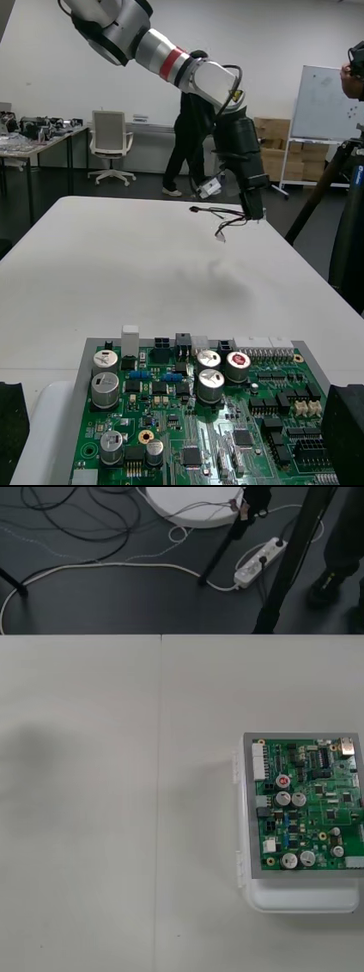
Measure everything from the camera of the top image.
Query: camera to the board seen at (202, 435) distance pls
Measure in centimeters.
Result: 21.0 cm.
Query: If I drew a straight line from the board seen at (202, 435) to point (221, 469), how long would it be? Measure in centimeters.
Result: 2.2 cm.
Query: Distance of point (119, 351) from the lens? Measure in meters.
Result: 0.268 m.
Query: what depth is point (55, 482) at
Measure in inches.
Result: 6.9 in.
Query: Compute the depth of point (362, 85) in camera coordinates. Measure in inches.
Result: 40.8 in.
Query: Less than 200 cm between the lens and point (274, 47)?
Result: No.
